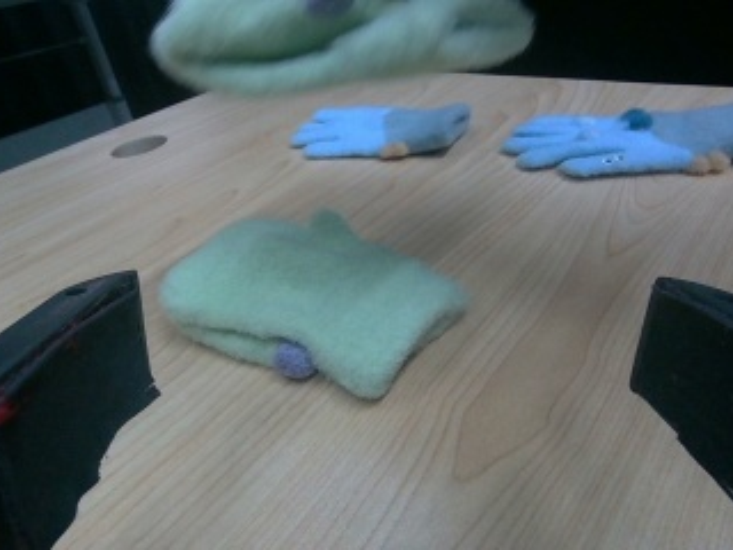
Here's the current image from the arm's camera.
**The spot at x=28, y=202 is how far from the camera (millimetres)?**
approx. 352 mm

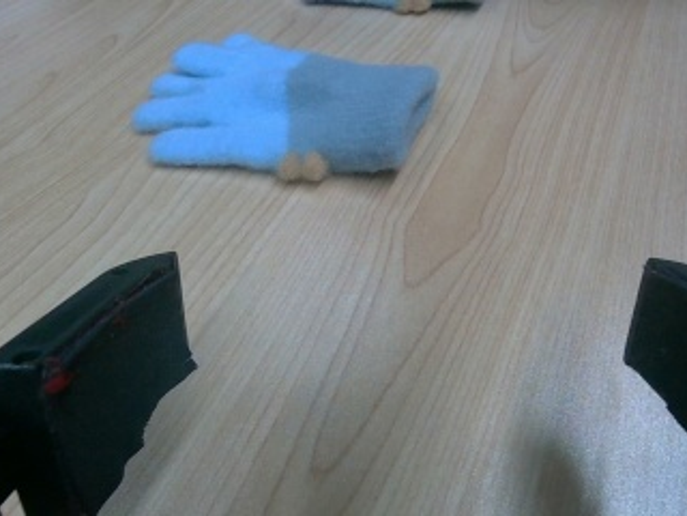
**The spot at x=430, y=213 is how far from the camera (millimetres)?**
approx. 157 mm

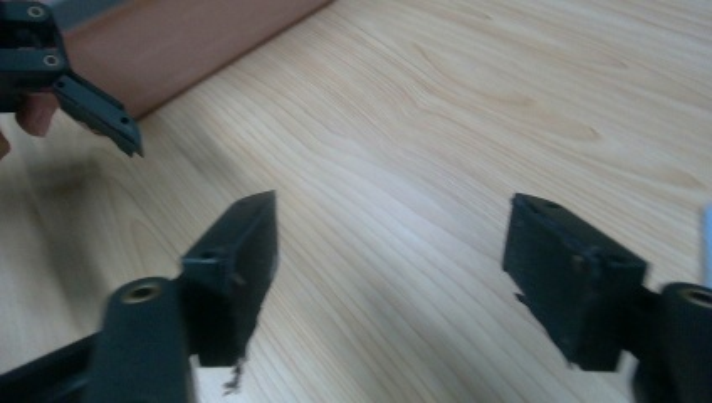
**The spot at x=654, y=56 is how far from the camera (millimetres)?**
approx. 225 mm

